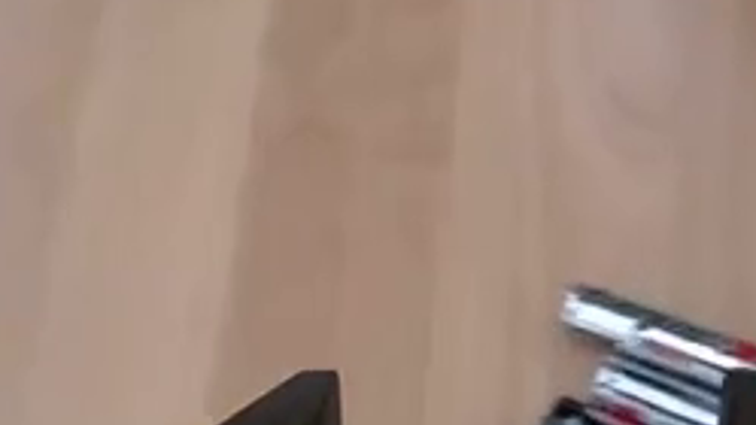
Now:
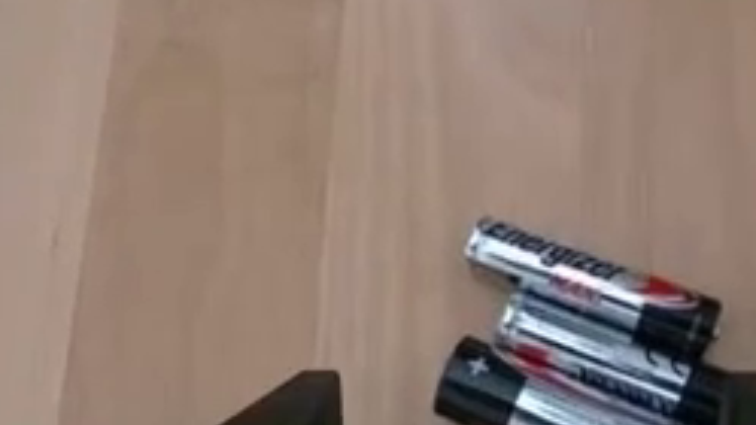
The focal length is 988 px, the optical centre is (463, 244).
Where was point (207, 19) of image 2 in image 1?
[334, 102]
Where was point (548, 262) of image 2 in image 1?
[641, 326]
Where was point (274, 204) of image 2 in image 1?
[391, 271]
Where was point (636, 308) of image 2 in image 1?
[726, 370]
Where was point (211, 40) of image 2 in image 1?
[336, 122]
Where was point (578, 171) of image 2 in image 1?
[672, 239]
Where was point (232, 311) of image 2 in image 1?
[351, 369]
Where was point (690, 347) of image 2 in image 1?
out of view
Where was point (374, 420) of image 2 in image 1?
out of view
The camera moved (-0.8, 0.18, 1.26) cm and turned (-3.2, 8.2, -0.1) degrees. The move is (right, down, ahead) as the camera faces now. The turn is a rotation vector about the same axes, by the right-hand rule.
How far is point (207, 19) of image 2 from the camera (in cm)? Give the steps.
Match in image 1: (334, 102)
Lens distortion: small
Corrected for the turn = (334, 102) rotated by (3.2, -8.2, 0.1) degrees = (185, 40)
Disparity in x = 185 − 207 = -22 px
Pixels from centre = 185 − 463 = -278 px
Depth = (focal length × move right − pixels from centre × move ahead) / disparity = (988 × (-0.8) − (-278) × 1.26) / (-22) = (-790.4 − (-350.28)) / (-22) = -440.12 / (-22) = 20.0 cm
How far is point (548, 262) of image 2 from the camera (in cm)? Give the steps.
Match in image 1: (641, 326)
Lens distortion: small
Corrected for the turn = (641, 326) rotated by (3.2, -8.2, 0.1) degrees = (497, 270)
Disparity in x = 497 − 548 = -51 px
Pixels from centre = 497 − 463 = 34 px
Depth = (focal length × move right − pixels from centre × move ahead) / disparity = (988 × (-0.8) − 34 × 1.26) / (-51) = (-790.4 − 42.84) / (-51) = -833.24 / (-51) = 16.3 cm
